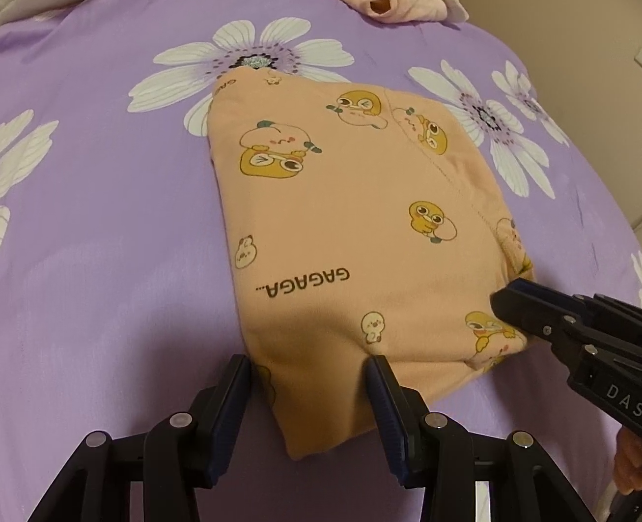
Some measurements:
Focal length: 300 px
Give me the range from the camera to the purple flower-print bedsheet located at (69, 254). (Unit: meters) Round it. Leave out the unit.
0.12
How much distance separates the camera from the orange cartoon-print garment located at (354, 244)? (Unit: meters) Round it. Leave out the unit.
0.13
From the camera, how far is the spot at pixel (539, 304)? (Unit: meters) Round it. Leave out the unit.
0.12
